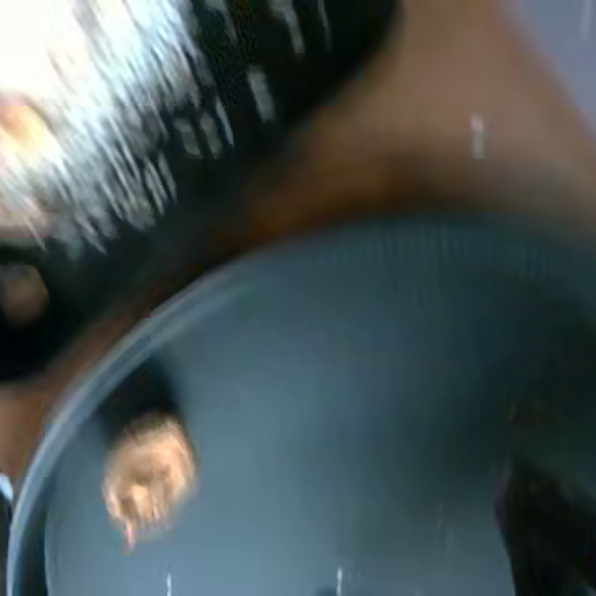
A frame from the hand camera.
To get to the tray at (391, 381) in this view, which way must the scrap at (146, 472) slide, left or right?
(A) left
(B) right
B

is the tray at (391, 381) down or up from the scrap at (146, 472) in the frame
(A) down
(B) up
B

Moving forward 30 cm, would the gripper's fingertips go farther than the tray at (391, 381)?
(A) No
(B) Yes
B

